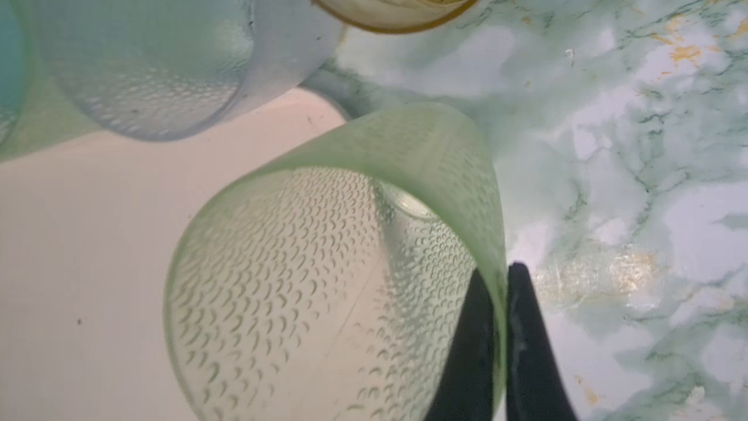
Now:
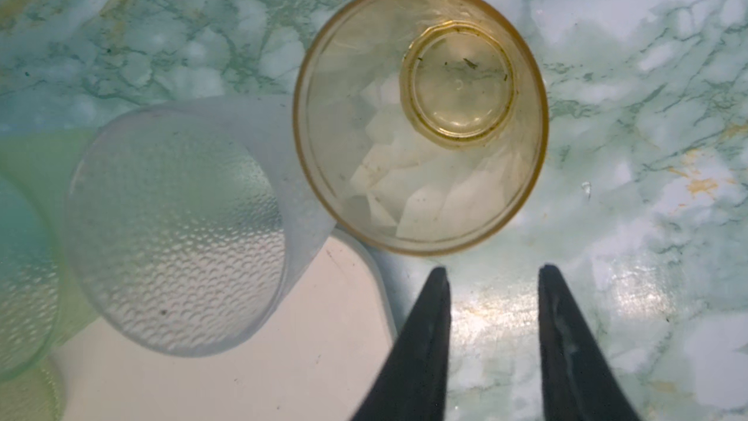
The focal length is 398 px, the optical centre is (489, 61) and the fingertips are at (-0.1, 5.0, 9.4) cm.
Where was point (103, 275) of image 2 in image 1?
[74, 65]
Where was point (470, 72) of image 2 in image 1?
out of view
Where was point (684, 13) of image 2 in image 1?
out of view
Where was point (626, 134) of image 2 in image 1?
out of view
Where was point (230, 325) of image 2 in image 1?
[186, 123]
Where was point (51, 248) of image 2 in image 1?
[24, 56]
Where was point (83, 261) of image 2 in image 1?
[53, 50]
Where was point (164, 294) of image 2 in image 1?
[136, 99]
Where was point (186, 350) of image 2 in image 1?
[144, 135]
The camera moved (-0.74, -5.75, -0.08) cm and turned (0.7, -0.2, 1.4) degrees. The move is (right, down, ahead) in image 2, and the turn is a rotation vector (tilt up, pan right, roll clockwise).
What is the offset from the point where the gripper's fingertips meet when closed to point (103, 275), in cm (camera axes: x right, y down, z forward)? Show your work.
Same point in image 1: (74, 65)
Lens distortion: small
Without the rotation = (74, 65) rotated by (-0.7, 0.2, -1.4) degrees = (77, 80)
Parallax in y = 80 - 275 = -195 px
Pixels from centre = 80 - 61 = 19 px
Depth = (focal length * move down - pixels from centre * move ahead) / parallax = (398 * (-5.75) - 19 * (-0.08)) / (-195) = (-2288.5 - (-1.52)) / (-195) = -2286.98 / (-195) = 11.7 cm
Right of the camera ≈ -11.4 cm
Down from the camera ≈ 5.9 cm
From the fingertips = (right, down, depth) - fingertips = (-11.4, 5.9, 11.7) - (-0.1, 5.0, 9.4) = (-11.3, 0.9, 2.3) cm
Between the fingers? no
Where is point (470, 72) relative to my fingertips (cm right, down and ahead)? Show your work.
Same point in image 1: out of view, so can't triangulate
Estimated depth ≈ 18.7 cm
Right of the camera = (x - centre x) * depth / focal length = (470 - 489) * 18.7 / 398 = -0.9 cm
Down from the camera = (y - centre y) * depth / focal length = (72 - 61) * 18.7 / 398 = 0.5 cm
From the fingertips = (right, down, depth) - fingertips = (-0.9, 0.5, 18.7) - (-0.1, 5.0, 9.4) = (-0.8, -4.5, 9.3) cm
Between the fingers? no
